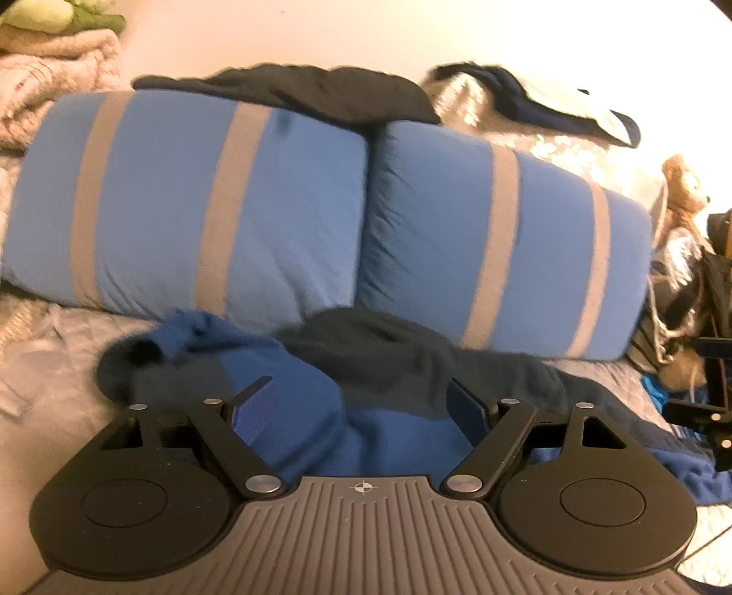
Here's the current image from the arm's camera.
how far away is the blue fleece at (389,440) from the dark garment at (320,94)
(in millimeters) 437 mm
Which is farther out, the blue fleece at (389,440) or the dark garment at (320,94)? The dark garment is the farther one.
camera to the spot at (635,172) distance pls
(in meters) That's 0.509 m.
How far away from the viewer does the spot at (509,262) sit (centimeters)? Roughly 43.2 cm.
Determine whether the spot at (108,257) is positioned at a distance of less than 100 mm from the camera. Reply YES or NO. NO
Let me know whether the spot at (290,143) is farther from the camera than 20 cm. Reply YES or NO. YES
